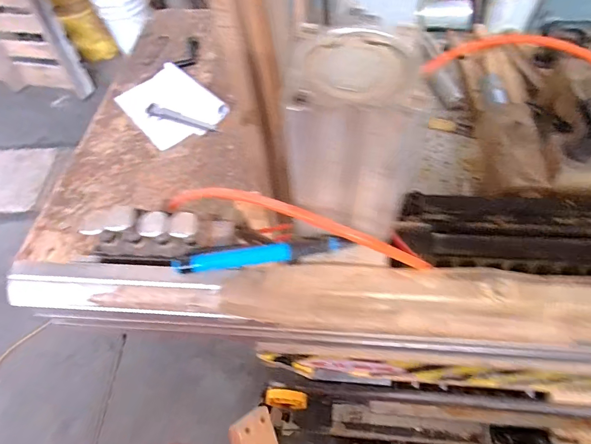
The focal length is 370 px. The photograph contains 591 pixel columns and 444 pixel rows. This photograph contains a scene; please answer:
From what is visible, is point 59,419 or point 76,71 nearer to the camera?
point 59,419

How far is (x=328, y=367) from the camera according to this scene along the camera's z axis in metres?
0.371

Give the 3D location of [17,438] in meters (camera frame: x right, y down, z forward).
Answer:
(-0.910, 0.710, 1.203)

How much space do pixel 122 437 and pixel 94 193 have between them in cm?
86.4

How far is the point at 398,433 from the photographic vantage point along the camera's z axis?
0.820m

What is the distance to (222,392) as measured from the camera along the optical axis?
4.385 ft

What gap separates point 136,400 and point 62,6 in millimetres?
2091

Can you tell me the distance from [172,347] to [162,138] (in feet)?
2.591

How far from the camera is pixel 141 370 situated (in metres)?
1.357

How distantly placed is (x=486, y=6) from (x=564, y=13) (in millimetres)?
364

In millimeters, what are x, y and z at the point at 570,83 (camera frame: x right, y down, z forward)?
(444, -223, 593)

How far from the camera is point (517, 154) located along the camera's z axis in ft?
1.752

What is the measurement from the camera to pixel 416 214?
0.482 meters

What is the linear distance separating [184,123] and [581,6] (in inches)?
72.70

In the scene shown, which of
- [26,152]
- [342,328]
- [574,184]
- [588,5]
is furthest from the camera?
[26,152]

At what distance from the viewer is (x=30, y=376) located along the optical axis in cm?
127.5

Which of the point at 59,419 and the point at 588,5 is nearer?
the point at 59,419

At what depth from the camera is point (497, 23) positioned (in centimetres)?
190.6

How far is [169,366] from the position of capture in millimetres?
1377

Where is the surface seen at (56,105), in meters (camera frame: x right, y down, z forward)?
(-1.566, -0.762, 2.404)

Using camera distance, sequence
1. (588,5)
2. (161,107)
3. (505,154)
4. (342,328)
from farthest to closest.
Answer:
(588,5) → (161,107) → (505,154) → (342,328)

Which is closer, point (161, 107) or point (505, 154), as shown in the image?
point (505, 154)

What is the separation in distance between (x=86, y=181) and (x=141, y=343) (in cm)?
68.0
